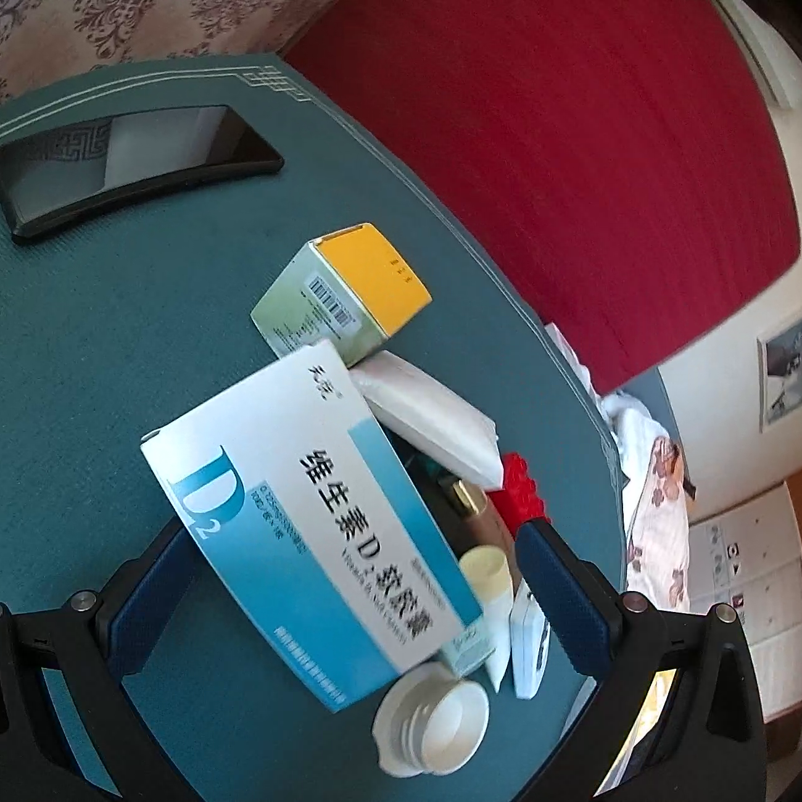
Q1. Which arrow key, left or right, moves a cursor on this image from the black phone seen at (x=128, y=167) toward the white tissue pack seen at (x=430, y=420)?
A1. Right

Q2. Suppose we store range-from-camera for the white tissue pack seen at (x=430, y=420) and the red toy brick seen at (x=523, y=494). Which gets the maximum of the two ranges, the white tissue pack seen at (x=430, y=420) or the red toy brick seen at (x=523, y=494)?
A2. The red toy brick

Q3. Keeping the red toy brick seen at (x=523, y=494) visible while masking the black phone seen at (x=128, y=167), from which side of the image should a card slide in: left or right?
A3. Left

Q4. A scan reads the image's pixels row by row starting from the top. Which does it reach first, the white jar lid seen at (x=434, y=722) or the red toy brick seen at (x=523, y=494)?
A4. The red toy brick

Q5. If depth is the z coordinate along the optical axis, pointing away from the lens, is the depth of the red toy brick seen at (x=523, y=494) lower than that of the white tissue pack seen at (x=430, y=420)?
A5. No

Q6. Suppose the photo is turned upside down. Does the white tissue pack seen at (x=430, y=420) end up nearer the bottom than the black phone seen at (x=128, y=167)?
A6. No

